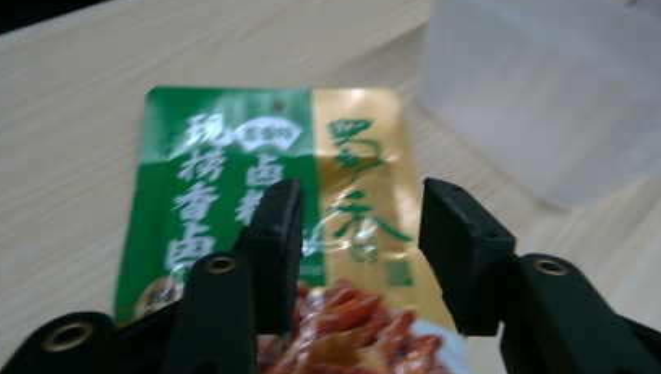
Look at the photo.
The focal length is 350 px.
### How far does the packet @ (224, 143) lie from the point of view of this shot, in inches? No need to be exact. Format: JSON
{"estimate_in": 8}

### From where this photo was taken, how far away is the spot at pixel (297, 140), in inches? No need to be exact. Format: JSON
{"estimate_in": 8}

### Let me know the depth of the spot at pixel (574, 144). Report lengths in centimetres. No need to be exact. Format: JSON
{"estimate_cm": 17}

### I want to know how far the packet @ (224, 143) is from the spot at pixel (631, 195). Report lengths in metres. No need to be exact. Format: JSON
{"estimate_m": 0.25}

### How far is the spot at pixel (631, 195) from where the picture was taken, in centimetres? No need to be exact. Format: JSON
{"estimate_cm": 21}

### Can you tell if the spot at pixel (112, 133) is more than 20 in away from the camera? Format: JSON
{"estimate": false}

